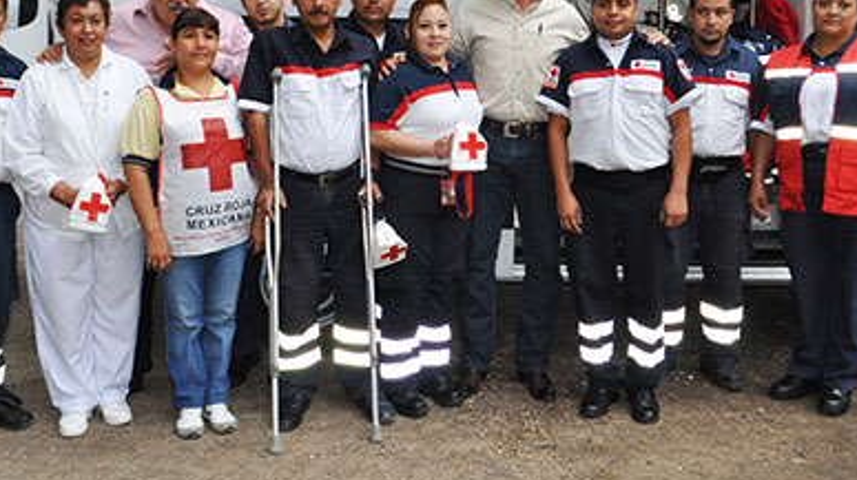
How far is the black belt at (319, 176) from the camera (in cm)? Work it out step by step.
Edge pixels: (279, 178), (360, 171)
Real size: about 30.3 cm
Apparent size = sqrt((360 - 279)^2 + (178 - 171)^2) = 81 px
Focal length: about 910 px
Distance from the camera = focal length * real size / apparent size = 910 * 30.3 / 81 = 340.4 cm
